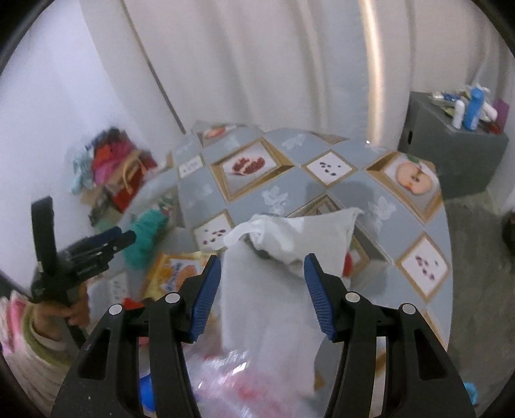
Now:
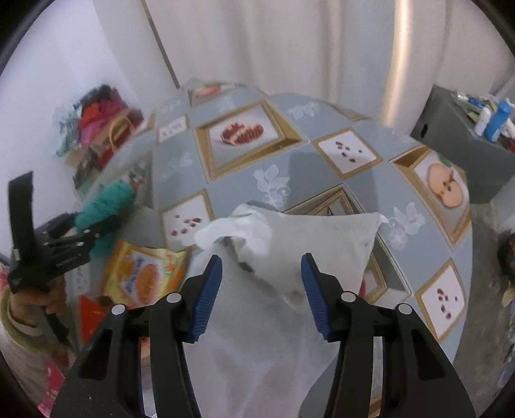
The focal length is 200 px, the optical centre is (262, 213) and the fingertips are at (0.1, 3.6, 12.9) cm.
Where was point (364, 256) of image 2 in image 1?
[346, 239]
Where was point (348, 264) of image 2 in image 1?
[335, 244]
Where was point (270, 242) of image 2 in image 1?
[278, 233]
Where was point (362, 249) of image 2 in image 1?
[345, 234]
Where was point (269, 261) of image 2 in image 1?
[278, 248]
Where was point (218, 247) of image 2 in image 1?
[242, 242]
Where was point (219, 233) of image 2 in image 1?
[241, 233]
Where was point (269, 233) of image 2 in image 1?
[276, 227]
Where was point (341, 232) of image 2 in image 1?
[327, 224]
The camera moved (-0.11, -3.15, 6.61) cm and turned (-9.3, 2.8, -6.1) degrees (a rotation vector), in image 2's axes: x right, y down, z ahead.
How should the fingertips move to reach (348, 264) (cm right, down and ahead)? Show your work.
Same point in image 1: (335, 244)
Lens distortion: small
Corrected for the turn = (335, 244) rotated by (9.3, -2.8, 6.1) degrees = (321, 218)
Parallax in y = 218 - 264 = -46 px
Pixels from centre = 218 - 213 = 5 px
Depth = (focal length · move down - pixels from centre · move ahead) / parallax = (200 · (-3.15) - 5 · 6.61) / (-46) = (-630 - 33.05) / (-46) = -663.05 / (-46) = 14.4 cm
Right of the camera ≈ 6.7 cm
Down from the camera ≈ 4.0 cm
Offset = (right, down, depth) - fingertips = (6.7, 4.0, 14.4) - (0.1, 3.6, 12.9) = (6.6, 0.4, 1.5) cm
Between the fingers? no
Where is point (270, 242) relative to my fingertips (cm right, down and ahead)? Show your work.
Same point in image 1: (278, 233)
Lens distortion: small
Corrected for the turn = (278, 233) rotated by (9.3, -2.8, 6.1) degrees = (268, 202)
Parallax in y = 202 - 242 = -40 px
Pixels from centre = 202 - 213 = -11 px
Depth = (focal length · move down - pixels from centre · move ahead) / parallax = (200 · (-3.15) - (-11) · 6.61) / (-40) = (-630 - (-72.71)) / (-40) = -557.29 / (-40) = 13.9 cm
Right of the camera = (x - centre x) · depth / focal length = (270 - 262) · 13.9 / 200 = 0.6 cm
Down from the camera = (y - centre y) · depth / focal length = (242 - 213) · 13.9 / 200 = 2.0 cm
Offset = (right, down, depth) - fingertips = (0.6, 2.0, 13.9) - (0.1, 3.6, 12.9) = (0.5, -1.6, 1.0) cm
Between the fingers? maybe
